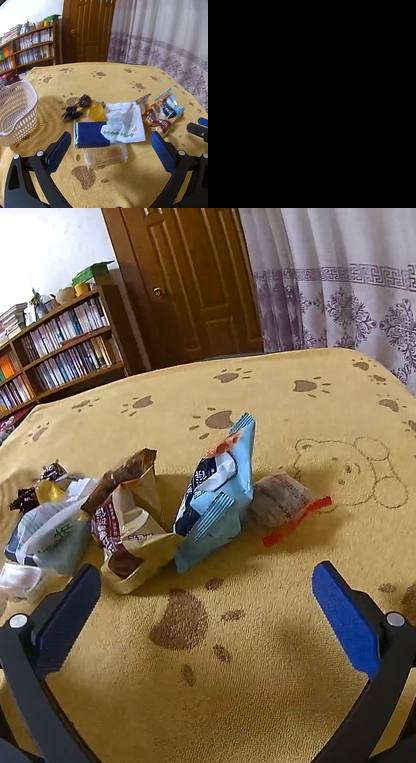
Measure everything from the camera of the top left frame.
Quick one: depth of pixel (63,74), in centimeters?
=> 37.5 cm
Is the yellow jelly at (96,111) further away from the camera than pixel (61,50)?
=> no
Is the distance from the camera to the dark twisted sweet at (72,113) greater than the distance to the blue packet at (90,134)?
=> yes
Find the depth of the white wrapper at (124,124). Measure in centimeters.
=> 15.7 cm
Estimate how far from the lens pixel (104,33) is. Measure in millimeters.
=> 1326 mm
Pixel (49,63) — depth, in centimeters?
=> 137.3 cm
